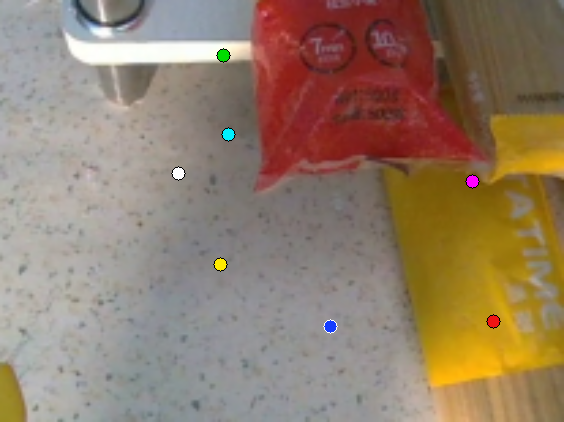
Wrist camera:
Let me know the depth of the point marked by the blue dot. Roughly 0.28 m.
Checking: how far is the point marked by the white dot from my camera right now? Roughly 0.30 m.
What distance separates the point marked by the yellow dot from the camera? Roughly 0.29 m.
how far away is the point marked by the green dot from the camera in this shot Roughly 0.26 m.
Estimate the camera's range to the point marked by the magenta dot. Roughly 0.29 m.
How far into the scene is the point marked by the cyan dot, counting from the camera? Roughly 0.31 m.
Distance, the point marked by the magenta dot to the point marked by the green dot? Roughly 0.13 m.
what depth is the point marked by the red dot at Roughly 0.27 m.
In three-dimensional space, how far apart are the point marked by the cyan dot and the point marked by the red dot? Roughly 0.16 m.
